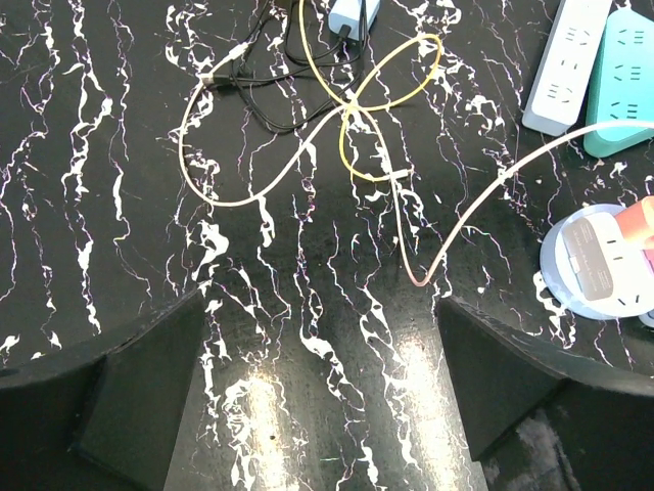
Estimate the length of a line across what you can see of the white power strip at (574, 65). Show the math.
Physical size ≈ 4.7 cm
Edge pixels: (544, 56), (591, 71)
Size in the image = sqrt((591 - 544)^2 + (71 - 56)^2) = 49 px
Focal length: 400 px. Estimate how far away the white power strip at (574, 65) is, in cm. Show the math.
Distance = focal length * physical size / size in the image = 400 * 4.7 / 49 = 38.4 cm
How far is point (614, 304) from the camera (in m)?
0.332
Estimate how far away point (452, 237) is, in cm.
37.8
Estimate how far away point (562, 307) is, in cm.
36.2
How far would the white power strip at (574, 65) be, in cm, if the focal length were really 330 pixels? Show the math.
Distance = focal length * physical size / size in the image = 330 * 4.7 / 49 = 31.7 cm
